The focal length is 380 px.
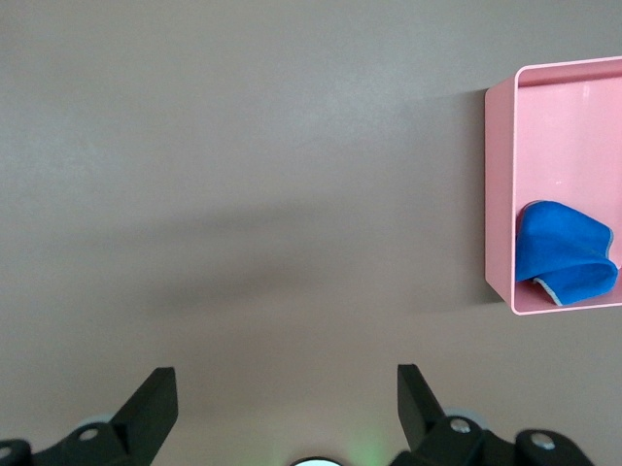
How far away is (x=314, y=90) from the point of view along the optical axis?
54.0 centimetres

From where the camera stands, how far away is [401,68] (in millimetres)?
534

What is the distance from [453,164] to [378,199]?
0.404ft

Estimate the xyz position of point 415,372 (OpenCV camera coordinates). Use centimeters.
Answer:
(3.8, 5.1, 13.8)

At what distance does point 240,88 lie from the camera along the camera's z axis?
53.9cm

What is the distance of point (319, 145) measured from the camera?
0.557 m

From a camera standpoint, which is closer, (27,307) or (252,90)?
(252,90)

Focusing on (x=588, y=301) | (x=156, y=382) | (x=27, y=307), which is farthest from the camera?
(x=27, y=307)

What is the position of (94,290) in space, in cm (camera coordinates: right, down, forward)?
(-35.5, 9.1, 60.6)

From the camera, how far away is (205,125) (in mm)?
550

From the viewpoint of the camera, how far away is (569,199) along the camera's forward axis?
1.888 ft

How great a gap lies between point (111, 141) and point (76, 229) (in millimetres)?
152

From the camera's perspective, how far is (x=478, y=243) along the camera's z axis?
591mm

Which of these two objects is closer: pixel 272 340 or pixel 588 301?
pixel 588 301

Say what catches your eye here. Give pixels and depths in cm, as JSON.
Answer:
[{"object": "cloth", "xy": [564, 252], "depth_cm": 51.7}]

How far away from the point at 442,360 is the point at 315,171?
383 mm

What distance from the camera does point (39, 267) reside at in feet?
1.958

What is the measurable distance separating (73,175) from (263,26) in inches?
14.14
